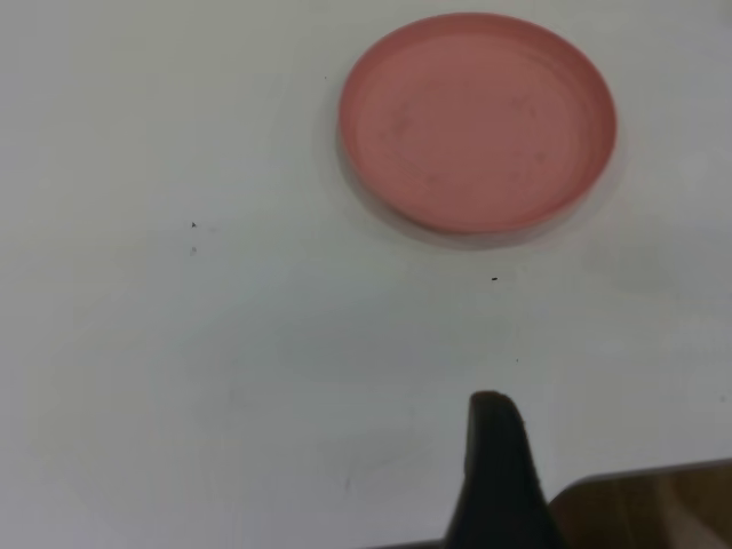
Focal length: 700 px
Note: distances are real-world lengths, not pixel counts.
line length point <8, 426> to point <78, 112> - 10 in
line length point <643, 166> to point <195, 176> - 13 in
line length point <415, 256> to point <440, 371> - 3 in
point <643, 166> depth (from camera) - 20 in
point <31, 228> camera range - 20 in
